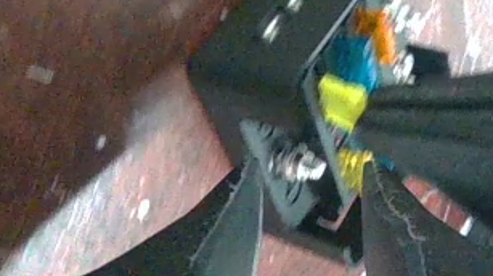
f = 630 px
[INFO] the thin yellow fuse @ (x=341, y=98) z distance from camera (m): 0.16
